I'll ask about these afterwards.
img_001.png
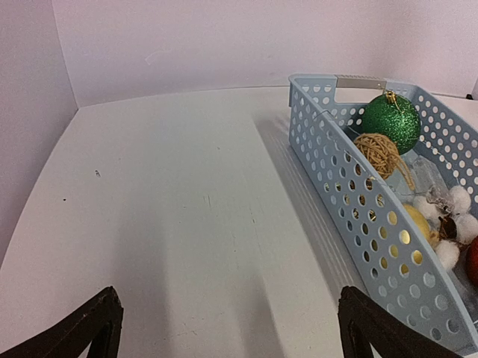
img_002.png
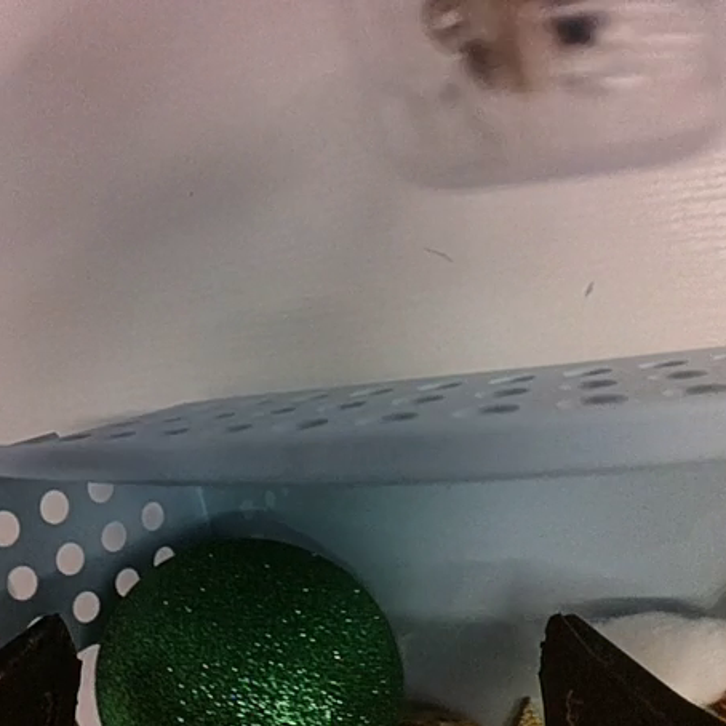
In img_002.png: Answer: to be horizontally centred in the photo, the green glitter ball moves right.
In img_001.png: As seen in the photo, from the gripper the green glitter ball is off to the right.
